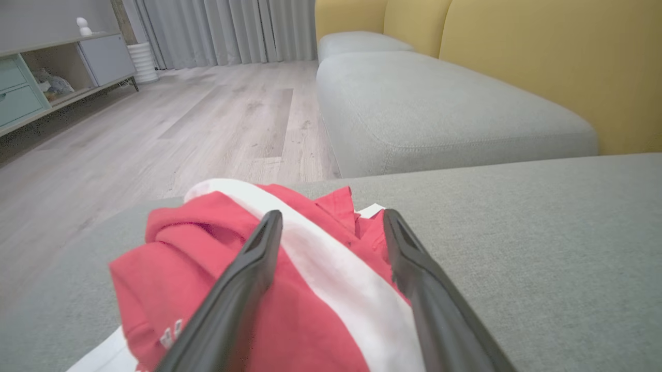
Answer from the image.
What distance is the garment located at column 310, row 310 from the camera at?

9.0 centimetres

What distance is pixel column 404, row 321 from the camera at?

9.5 centimetres

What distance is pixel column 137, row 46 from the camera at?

229.3 centimetres

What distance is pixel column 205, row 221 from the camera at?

12.0 centimetres

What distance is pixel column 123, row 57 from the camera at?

204.2 centimetres

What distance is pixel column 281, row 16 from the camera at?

287.7 centimetres

